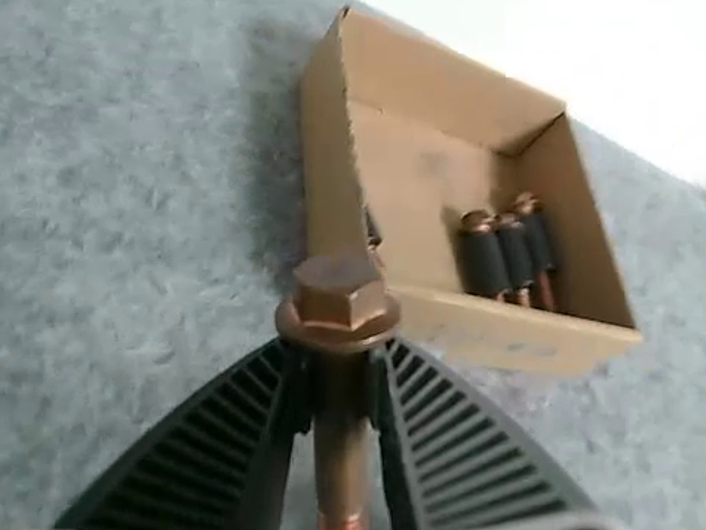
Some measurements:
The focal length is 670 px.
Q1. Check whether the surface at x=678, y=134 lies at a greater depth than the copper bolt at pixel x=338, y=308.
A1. Yes.

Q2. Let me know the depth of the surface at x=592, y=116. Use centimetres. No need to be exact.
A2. 50 centimetres.

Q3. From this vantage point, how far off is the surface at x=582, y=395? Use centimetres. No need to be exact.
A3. 35 centimetres.

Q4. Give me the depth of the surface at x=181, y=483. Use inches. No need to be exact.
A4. 3 inches.

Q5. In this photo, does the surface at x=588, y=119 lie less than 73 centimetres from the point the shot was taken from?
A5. Yes.

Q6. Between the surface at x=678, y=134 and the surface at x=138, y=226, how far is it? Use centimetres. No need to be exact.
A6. 43 centimetres.

